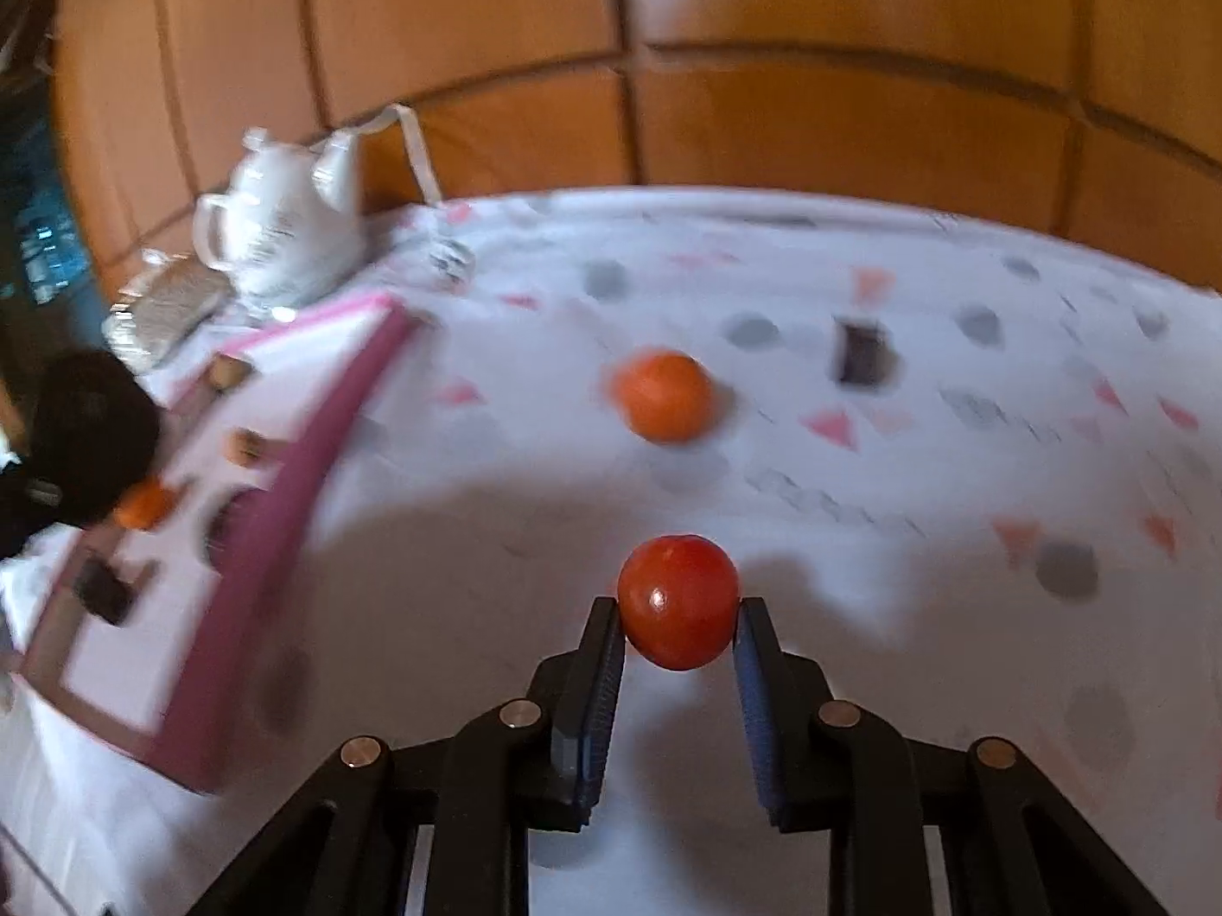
In the image, which direction should the red tomato seen at (677, 586) be nudged to increase its distance from the white kettle seen at (288, 239), right or left? Answer: right
If this photo were flipped upside down, would the white kettle seen at (288, 239) appear below the orange seen at (662, 391)? Answer: yes
Moving the orange seen at (662, 391) and the white kettle seen at (288, 239) only sideways so that one eclipses the other as seen from the camera, which gets eclipsed, the orange seen at (662, 391) or the white kettle seen at (288, 239)? Answer: the white kettle
To shift a zoomed-in viewing window from the white kettle seen at (288, 239) over to the orange seen at (662, 391), would the window move right or left? Answer: right
Would `dist(the orange seen at (662, 391)) > dist(the white kettle seen at (288, 239))` evaluate to true, with dist measured from the camera? Answer: no
